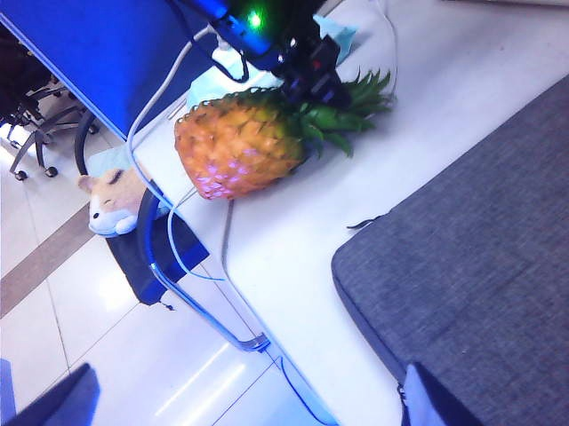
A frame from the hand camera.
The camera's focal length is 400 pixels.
Camera distance of the point at (518, 259)? Measure in cm.

26.4 centimetres or so.

Camera distance of the point at (91, 295)? Measure in cm.

176.0 centimetres or so.

Camera distance of the point at (352, 286)? Measure in cm.

30.0 centimetres or so.

